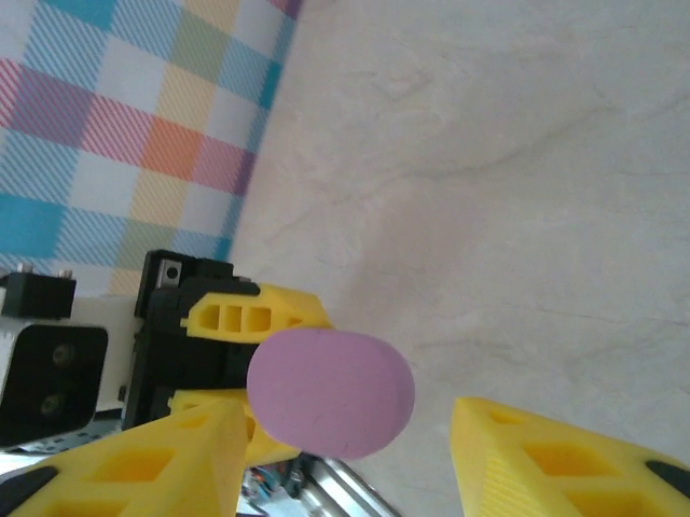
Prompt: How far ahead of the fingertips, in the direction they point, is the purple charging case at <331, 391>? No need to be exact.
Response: 4 cm

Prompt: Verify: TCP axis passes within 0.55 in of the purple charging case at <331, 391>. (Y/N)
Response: N

